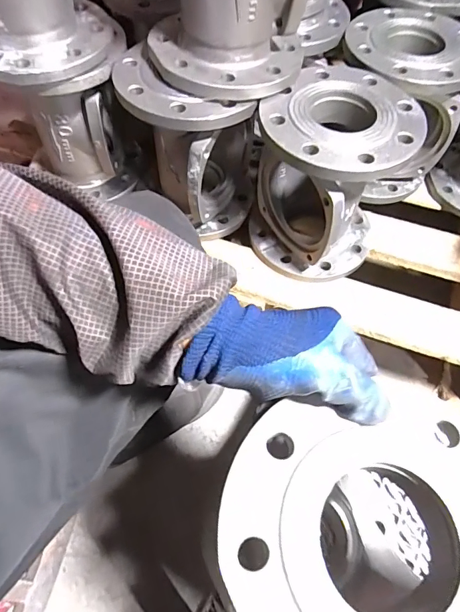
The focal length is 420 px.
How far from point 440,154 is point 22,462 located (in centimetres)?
70.0

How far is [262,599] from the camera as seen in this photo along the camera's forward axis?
22.2 centimetres

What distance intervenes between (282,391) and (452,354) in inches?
17.11

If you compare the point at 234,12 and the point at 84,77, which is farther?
the point at 84,77

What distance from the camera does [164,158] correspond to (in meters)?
0.588

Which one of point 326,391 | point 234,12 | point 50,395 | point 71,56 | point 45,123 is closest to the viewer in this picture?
point 326,391

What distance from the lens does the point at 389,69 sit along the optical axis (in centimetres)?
54.0

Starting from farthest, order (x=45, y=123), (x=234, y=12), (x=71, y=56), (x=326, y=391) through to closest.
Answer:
(x=45, y=123), (x=71, y=56), (x=234, y=12), (x=326, y=391)

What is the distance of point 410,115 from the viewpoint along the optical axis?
49.0 centimetres

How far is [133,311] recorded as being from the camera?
233 mm

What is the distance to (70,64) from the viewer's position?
49.3 centimetres

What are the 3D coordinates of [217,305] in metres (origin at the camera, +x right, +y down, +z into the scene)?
(-0.007, -0.001, 0.234)

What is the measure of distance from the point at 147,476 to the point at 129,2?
28.31 inches

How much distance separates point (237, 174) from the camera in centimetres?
67.8

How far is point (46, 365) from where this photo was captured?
298mm

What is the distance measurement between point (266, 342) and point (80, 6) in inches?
22.29

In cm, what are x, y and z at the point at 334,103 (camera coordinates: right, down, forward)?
(12.8, -24.7, 50.8)

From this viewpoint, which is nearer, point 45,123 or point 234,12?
point 234,12

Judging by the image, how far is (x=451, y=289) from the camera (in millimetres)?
816

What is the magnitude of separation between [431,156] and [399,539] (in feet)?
1.819

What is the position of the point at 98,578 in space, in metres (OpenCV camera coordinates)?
(-0.185, 0.383, 0.585)

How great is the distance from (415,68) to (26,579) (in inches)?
33.22

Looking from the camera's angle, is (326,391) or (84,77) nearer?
(326,391)
